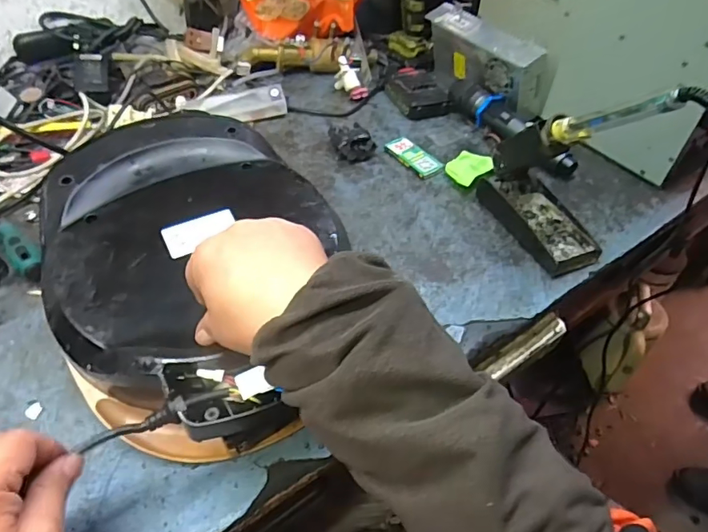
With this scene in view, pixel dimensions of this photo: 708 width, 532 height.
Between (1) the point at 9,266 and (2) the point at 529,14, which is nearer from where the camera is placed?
(1) the point at 9,266

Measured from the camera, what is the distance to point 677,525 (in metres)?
1.22

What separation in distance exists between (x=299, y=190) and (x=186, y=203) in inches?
4.39

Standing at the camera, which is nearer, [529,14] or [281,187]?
[281,187]

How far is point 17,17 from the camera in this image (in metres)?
0.79

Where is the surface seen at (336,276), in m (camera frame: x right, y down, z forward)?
(-0.010, 0.006, 0.298)

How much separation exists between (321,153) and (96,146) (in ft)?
1.06

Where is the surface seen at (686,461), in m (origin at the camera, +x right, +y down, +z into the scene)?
(0.851, 0.501, 1.285)

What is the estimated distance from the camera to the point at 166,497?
0.41m

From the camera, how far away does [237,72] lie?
2.787 feet

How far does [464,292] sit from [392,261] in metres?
0.09

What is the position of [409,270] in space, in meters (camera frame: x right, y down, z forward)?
(0.065, 0.005, 0.586)

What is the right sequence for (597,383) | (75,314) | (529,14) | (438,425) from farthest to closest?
(597,383), (529,14), (75,314), (438,425)

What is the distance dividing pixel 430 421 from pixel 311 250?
13.2 cm

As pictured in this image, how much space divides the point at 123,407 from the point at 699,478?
133.6cm

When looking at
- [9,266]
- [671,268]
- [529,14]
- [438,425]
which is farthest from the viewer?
[671,268]

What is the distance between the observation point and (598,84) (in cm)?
71.1

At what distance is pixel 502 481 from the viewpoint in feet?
0.89

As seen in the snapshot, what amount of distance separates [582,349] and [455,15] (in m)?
0.96

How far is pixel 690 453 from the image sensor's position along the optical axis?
51.33 inches

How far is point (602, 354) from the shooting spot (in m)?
1.32

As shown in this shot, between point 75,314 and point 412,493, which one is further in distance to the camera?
point 75,314

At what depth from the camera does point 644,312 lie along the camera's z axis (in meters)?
1.23
